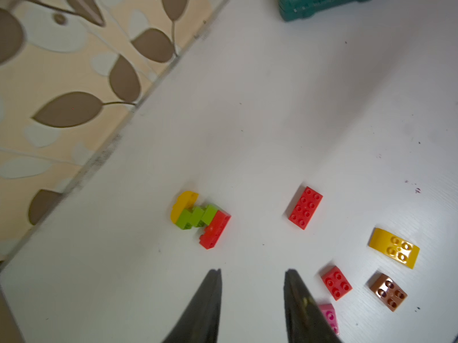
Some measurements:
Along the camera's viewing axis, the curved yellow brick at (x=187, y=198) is 36.2 cm out.
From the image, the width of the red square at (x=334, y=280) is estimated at 3.1 cm.
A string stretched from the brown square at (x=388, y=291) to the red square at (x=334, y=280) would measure 7.4 cm.
